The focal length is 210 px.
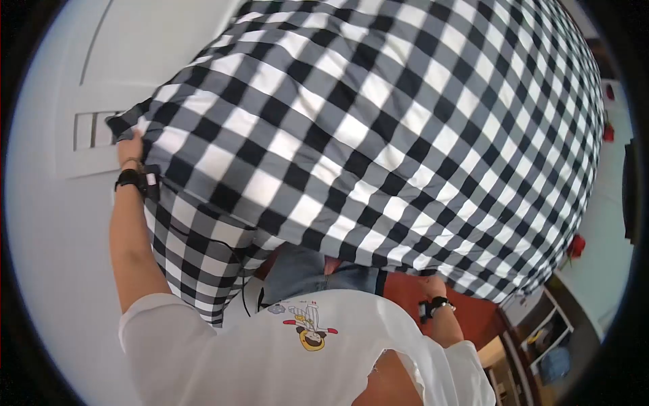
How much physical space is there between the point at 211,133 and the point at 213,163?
0.070 m

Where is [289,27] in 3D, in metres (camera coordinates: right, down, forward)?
(-0.083, -0.417, 0.401)

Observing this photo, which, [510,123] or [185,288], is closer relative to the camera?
[510,123]

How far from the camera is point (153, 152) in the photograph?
1.026 ft

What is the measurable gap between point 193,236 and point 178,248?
0.078 m

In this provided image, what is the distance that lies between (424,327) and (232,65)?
0.825m

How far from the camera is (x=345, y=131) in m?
0.434

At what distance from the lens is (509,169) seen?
1.498 ft

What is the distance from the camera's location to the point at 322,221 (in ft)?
1.632

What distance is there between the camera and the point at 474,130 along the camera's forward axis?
1.389 feet

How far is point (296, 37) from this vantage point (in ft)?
1.250

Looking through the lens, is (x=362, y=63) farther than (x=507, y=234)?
No

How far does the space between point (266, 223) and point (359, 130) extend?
29.0cm

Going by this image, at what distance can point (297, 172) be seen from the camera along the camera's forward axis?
0.463m

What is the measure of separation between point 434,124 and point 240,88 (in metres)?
0.451

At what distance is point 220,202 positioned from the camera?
1.287ft

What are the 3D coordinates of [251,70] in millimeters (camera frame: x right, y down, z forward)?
(-155, -267, 381)

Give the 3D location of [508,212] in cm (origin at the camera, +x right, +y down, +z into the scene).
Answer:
(63.9, 7.2, 49.7)

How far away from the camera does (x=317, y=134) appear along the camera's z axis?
0.442 meters

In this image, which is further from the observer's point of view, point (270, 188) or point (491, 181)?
point (491, 181)

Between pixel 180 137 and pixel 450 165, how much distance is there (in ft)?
2.144
